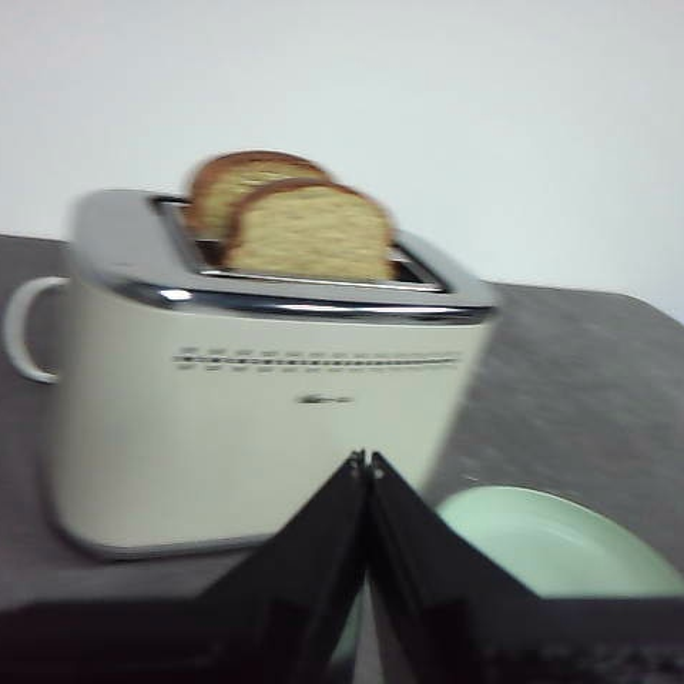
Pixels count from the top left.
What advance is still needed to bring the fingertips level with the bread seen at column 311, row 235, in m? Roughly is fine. 0.24 meters
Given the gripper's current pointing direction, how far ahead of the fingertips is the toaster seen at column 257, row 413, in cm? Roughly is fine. 19 centimeters
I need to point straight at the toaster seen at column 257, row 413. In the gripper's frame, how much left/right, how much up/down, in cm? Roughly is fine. left: 6 centimeters; down: 8 centimeters
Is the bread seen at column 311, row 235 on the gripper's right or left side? left
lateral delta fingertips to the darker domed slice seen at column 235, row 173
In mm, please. left: 77 millimeters
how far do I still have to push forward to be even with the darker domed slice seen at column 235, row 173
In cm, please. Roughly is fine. 28 centimeters
